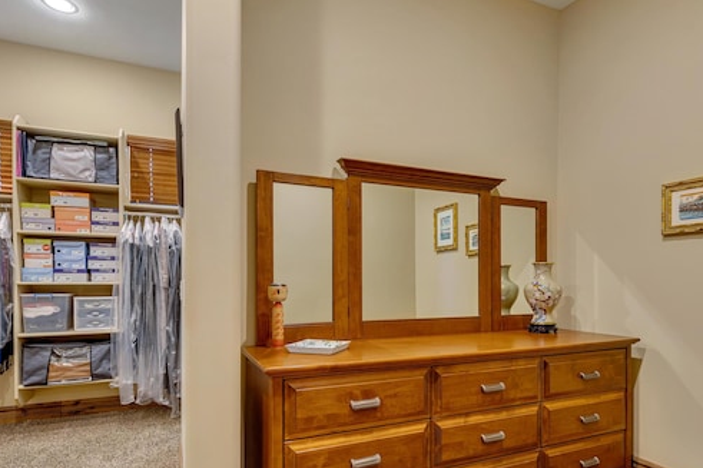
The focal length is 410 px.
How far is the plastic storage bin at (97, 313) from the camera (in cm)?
321.9
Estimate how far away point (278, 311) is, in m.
1.923
